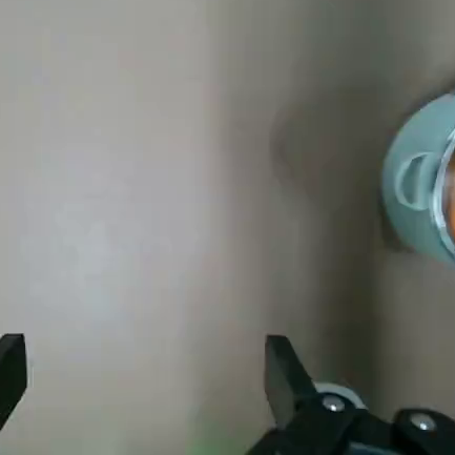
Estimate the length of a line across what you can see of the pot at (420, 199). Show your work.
Real size ≈ 22.3 cm
Edge pixels: (442, 95), (442, 261)
Size in the image = 261 − 95 = 166 px
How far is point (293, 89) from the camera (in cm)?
58.1
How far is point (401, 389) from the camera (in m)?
0.654
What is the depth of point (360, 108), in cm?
58.4
